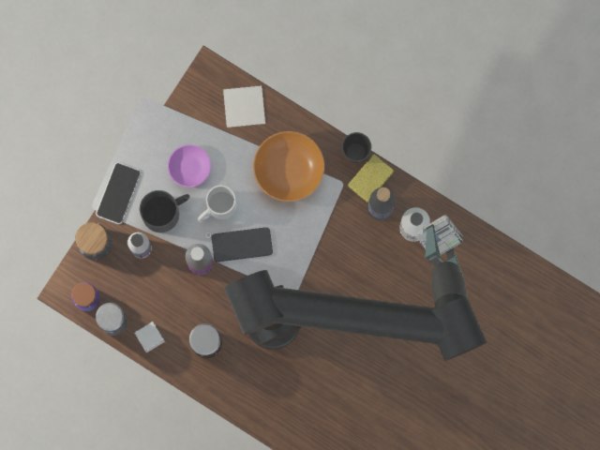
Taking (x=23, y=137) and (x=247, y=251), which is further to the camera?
(x=23, y=137)

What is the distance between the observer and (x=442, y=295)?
4943 millimetres

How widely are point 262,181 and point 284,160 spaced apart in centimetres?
7.7

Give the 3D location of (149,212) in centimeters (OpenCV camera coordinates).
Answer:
(-36.2, -3.0, 546.8)

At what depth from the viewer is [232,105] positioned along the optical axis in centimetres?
550.6

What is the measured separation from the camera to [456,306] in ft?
15.974

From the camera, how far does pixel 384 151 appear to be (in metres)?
6.385

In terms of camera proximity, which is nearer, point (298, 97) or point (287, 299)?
point (287, 299)

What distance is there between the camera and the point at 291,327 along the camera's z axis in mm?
5225

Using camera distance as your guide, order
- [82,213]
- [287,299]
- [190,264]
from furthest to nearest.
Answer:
[82,213], [190,264], [287,299]

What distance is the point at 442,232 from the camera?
5.109 m

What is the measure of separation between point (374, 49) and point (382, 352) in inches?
50.51

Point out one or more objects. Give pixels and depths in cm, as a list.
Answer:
- bowl [289,166]: 548.3 cm
- tile [244,106]: 550.6 cm

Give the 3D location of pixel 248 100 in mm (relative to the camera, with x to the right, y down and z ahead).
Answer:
(-124, -301, 5508)

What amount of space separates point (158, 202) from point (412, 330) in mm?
883

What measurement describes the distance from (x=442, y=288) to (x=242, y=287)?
17.85 inches

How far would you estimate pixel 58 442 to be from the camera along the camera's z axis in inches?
246.93

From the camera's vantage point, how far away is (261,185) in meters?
5.440
